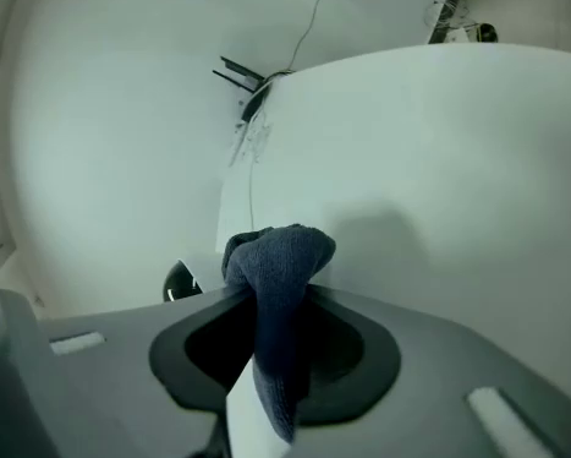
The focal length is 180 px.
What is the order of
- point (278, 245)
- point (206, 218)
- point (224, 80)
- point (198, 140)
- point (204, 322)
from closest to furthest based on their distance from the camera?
point (204, 322)
point (278, 245)
point (224, 80)
point (198, 140)
point (206, 218)

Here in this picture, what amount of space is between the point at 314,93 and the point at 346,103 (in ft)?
0.341

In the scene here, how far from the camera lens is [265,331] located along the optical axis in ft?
0.316

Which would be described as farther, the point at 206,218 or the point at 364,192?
the point at 206,218

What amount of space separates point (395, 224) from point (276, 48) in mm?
1036

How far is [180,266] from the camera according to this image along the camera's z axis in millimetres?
141

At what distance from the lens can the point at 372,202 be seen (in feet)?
0.379

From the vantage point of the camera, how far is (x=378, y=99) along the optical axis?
11.9 centimetres

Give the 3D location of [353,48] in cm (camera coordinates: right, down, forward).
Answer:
(34.7, -85.2, 60.7)

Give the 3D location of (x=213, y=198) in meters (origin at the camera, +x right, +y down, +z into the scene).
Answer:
(-0.474, -0.188, 1.154)

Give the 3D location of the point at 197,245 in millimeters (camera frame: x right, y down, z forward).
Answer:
(-660, 139, 1332)

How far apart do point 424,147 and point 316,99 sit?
19.9 centimetres

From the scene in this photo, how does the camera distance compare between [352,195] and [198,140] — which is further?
[198,140]

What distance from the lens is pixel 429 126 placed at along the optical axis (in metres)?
0.081

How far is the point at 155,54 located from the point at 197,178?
2.413 feet

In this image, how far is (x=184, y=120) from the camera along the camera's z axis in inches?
31.91

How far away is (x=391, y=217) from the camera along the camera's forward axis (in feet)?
0.331

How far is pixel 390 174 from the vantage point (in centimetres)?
10.5

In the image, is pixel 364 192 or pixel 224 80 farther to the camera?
pixel 224 80

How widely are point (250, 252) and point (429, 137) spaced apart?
4.78 inches

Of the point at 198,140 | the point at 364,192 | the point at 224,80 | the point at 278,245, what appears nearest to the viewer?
the point at 278,245

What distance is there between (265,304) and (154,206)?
129.4 cm

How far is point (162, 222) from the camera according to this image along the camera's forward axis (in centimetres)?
113.6
